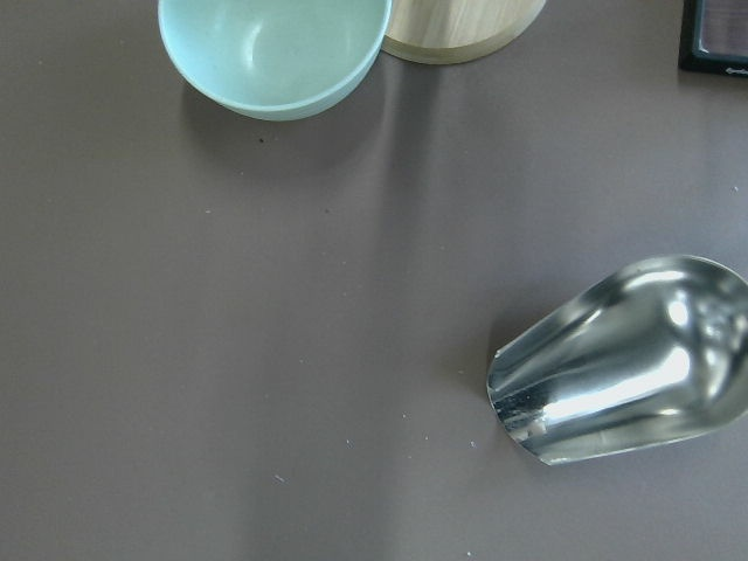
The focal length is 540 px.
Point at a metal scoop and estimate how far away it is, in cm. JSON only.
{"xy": [637, 365], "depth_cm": 29.9}
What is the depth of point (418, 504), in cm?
32.4
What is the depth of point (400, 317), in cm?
33.8
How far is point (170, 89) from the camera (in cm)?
36.6
